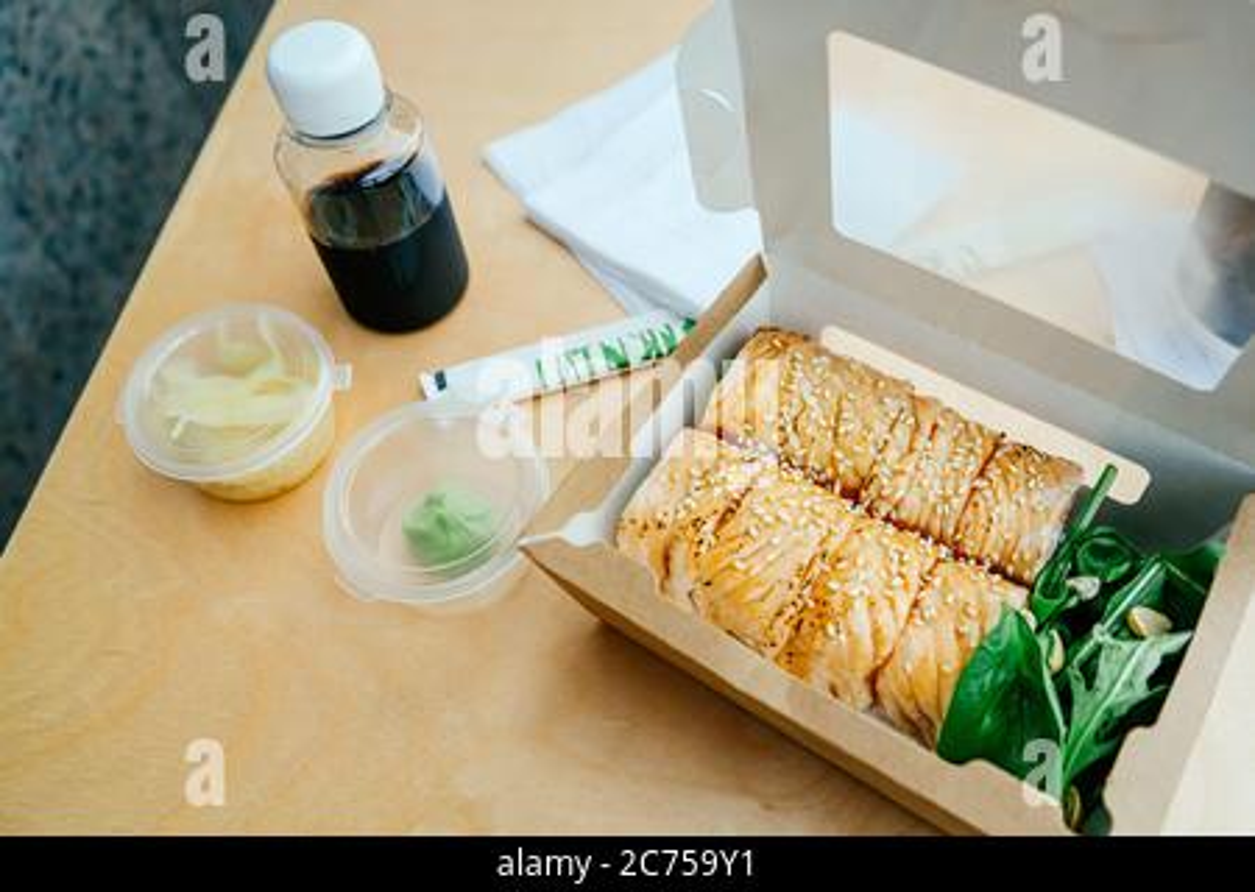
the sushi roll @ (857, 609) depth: 46.0cm
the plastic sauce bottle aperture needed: 4.3cm
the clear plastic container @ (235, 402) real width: 6.9cm
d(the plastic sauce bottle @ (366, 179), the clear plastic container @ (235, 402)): 7.7cm
